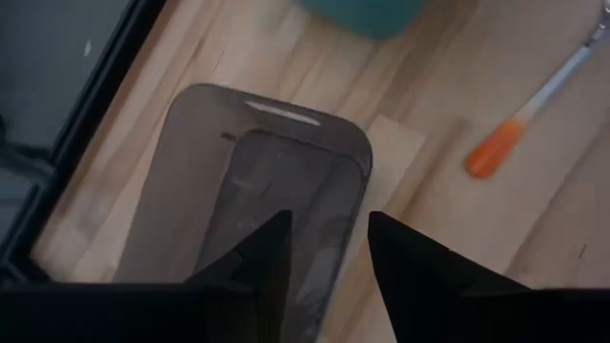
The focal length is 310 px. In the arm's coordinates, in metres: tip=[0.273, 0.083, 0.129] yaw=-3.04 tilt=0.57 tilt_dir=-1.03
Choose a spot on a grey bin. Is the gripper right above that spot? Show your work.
Grey bin: at (257, 210)
Spot straight below the gripper: (367, 225)
Error right in the image ≈ -0.093 m
Error up in the image ≈ 0.014 m
Image right, in the arm's axes = (cos(yaw), sin(yaw)) = (cos(-3.04), sin(-3.04)) = (-0.995, -0.101)
Image up, in the arm's axes = (-sin(yaw), cos(yaw)) = (0.101, -0.995)
Move = error right × image right + error up × image up = -0.093 × (-0.995, -0.101) + 0.014 × (0.101, -0.995) = (0.094, -0.005) m
New position = tip + move = (0.273, 0.083) + (0.094, -0.005) = (0.367, 0.078) m
Length of the move = √(0.094² + (-0.005)²) = 0.094 m
Lined up (within 0.02 m)? 0.094 ≥ 0.02, so no
